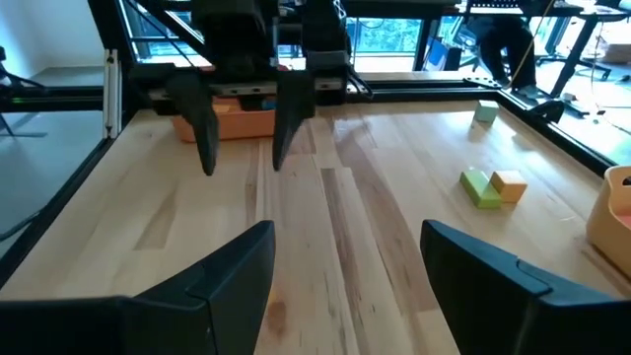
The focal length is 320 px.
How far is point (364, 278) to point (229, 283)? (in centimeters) 26.4 cm
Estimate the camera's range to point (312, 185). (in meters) 0.426 m
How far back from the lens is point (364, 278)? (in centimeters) 31.2 cm
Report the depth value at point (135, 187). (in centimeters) 40.8 cm
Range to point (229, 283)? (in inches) 2.6 in
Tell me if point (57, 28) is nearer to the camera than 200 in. yes
